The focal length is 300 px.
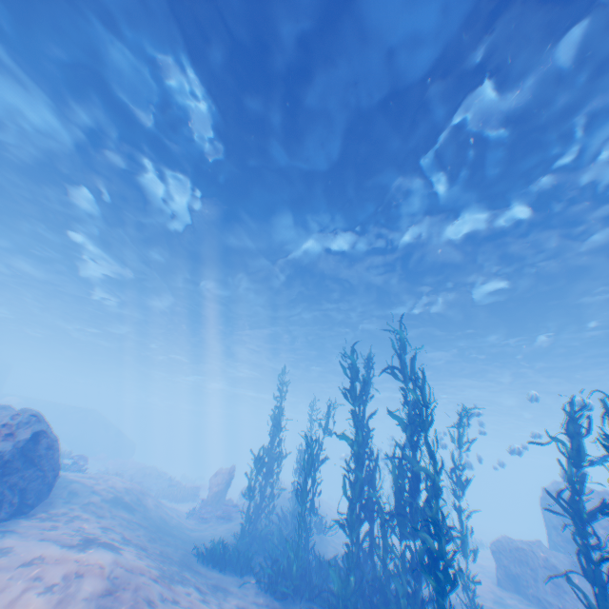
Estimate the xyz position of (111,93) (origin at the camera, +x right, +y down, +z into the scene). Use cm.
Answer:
(-614, -671, 970)

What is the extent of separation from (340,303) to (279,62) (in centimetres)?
1300

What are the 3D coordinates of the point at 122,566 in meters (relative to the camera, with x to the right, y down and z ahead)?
(-3.80, 5.46, 6.35)

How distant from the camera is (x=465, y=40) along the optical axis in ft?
24.1

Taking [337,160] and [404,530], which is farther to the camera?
[337,160]

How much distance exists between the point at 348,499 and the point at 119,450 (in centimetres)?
4050

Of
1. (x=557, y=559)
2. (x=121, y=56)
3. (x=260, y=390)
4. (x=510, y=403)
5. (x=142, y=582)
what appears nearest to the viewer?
(x=142, y=582)

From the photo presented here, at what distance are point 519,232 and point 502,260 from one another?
1.78m

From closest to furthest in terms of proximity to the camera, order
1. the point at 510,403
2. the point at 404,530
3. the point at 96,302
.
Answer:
the point at 404,530 < the point at 96,302 < the point at 510,403

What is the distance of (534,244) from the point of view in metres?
12.6

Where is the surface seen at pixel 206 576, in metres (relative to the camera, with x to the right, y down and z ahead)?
(-2.82, 7.77, 8.71)

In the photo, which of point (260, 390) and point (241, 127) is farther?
point (260, 390)

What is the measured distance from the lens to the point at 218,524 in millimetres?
15516

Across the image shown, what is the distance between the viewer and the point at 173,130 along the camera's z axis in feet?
34.5

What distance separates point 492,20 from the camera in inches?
274

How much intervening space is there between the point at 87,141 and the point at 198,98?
5232 millimetres

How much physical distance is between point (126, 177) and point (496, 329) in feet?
71.3

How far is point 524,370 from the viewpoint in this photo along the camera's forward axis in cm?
2427

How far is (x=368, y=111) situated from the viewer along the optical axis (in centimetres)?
905

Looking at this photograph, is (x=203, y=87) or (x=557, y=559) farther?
(x=557, y=559)

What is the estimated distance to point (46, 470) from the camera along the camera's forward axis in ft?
31.2

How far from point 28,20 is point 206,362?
31.1m

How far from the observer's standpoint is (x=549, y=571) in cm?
1209
